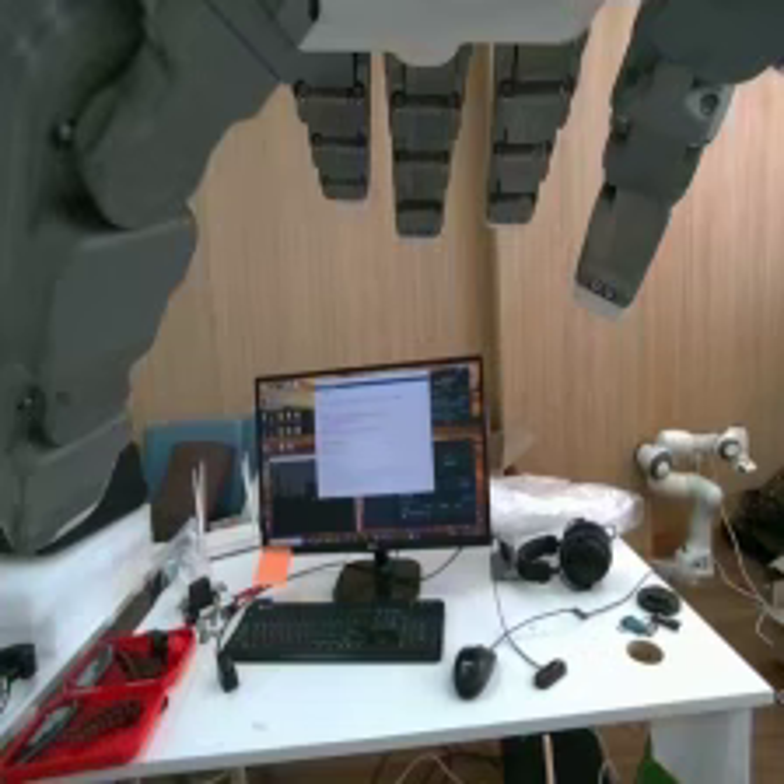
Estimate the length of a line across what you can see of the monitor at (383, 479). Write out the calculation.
Physical size ≈ 53.4 cm
Edge pixels: (259, 485), (489, 474)
Apparent size = √((489 − 259)² + (485 − 474)²) = 230 px
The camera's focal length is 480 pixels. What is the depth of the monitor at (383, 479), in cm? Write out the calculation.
Distance from the camera = focal length × physical size / apparent size = 480 × 53.4 / 230 = 111.4 cm
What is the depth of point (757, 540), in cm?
264.6
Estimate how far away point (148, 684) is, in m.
0.849
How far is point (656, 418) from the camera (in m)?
2.657
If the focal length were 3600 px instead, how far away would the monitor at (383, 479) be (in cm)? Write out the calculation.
Distance from the camera = focal length × physical size / apparent size = 3600 × 53.4 / 230 = 835.8 cm
